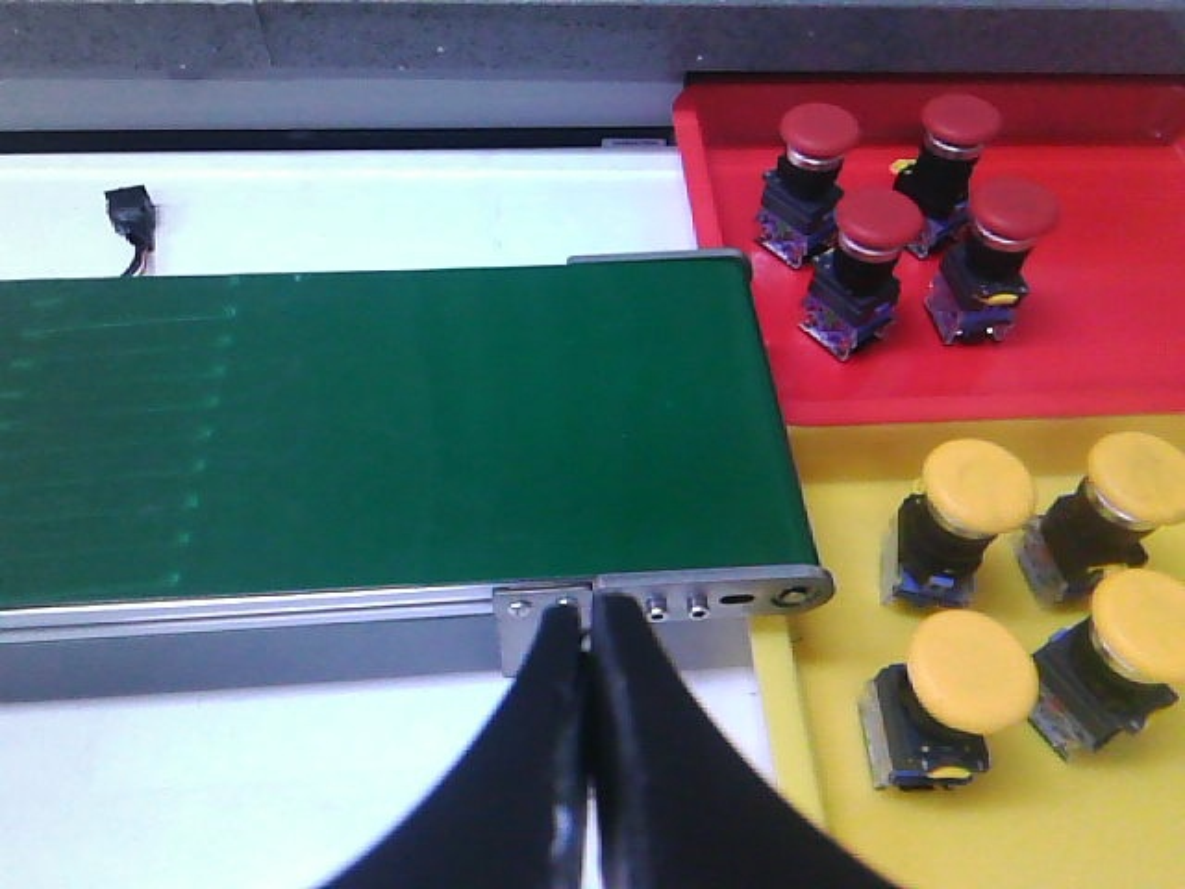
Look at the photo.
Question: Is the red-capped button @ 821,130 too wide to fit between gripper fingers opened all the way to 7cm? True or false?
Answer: False.

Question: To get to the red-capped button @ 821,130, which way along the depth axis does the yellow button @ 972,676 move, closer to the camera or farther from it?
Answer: farther

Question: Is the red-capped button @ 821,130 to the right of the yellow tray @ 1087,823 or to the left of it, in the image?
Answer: left

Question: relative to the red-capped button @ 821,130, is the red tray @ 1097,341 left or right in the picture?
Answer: right

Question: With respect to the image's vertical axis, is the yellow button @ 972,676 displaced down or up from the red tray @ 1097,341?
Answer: down

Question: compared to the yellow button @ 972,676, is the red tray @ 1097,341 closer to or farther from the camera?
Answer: farther

